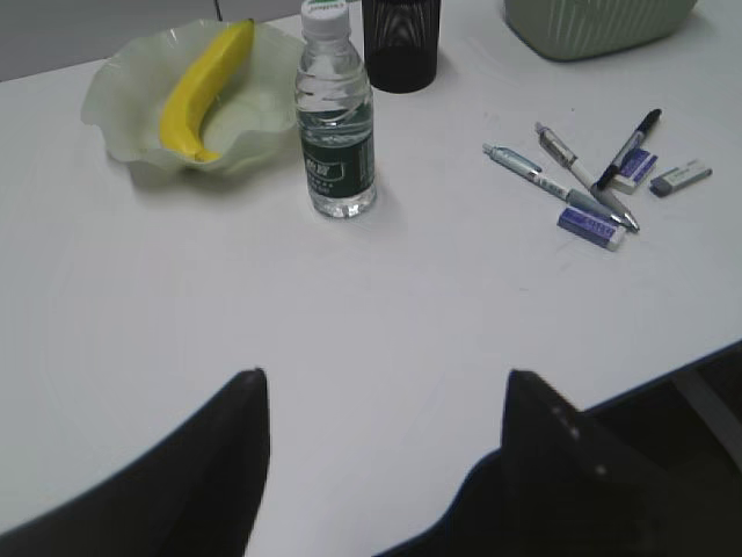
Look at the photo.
Q1. If the bottle at column 333, row 87 were mistakenly moved to exactly where the blue-and-white eraser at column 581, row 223 is, would it shift to the left or right?
A1. right

Q2. Which of the blue-and-white eraser or the bottle at column 333, row 87 survives longer if the picture is cropped downward from its top?
A2. the blue-and-white eraser

Q3. If the two objects switched spots, which would shift right in the camera's view, the bottle at column 333, row 87 or the blue-and-white eraser?
A3. the bottle

